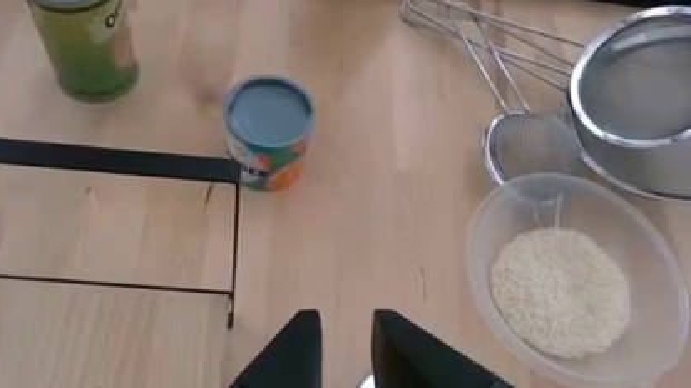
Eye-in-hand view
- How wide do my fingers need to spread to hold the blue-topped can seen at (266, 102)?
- 6cm
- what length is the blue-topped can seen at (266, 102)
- 8cm
